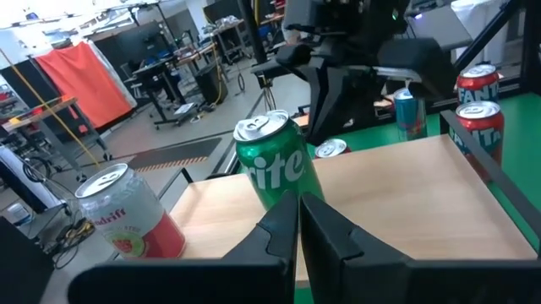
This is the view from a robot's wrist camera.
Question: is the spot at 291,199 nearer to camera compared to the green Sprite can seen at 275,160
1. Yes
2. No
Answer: 1

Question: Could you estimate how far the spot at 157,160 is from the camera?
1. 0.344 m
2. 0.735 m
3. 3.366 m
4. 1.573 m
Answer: 3

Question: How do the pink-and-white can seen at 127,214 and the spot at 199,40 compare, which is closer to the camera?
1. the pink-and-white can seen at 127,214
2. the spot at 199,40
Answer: 1

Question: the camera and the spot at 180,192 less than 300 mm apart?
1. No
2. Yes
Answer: 1

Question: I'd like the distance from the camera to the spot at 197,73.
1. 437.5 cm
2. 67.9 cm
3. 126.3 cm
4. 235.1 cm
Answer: 1

